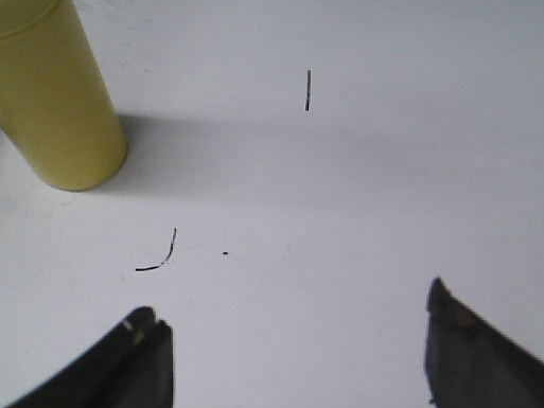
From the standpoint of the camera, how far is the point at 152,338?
102 millimetres

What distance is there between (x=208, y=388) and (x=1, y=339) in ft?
0.405

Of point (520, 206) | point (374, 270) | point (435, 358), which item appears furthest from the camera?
point (520, 206)

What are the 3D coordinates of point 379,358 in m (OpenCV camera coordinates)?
(0.065, 0.093, 0.316)

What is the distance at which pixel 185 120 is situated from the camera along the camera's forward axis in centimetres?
38.4

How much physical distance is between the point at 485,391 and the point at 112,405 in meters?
0.059

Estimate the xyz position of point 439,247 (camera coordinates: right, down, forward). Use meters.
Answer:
(0.113, 0.029, 0.350)

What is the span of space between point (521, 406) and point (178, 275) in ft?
0.912

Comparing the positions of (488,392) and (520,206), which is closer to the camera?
(488,392)

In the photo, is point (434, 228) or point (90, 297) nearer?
point (90, 297)

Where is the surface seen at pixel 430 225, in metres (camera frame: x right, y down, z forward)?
(0.109, 0.015, 0.357)

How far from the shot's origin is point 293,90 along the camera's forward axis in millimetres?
402

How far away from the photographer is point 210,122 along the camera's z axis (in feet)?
1.263

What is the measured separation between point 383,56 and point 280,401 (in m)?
0.275

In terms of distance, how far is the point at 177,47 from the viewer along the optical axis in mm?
413

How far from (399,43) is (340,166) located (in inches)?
5.13

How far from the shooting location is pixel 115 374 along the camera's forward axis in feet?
0.281

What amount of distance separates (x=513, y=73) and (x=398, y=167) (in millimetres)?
138

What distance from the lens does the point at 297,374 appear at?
31.0 centimetres

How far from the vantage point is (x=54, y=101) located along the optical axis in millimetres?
269

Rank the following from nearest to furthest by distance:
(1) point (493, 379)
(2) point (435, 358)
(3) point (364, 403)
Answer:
(1) point (493, 379) < (2) point (435, 358) < (3) point (364, 403)

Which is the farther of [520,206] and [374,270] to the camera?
[520,206]

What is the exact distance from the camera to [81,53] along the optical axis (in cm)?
26.6
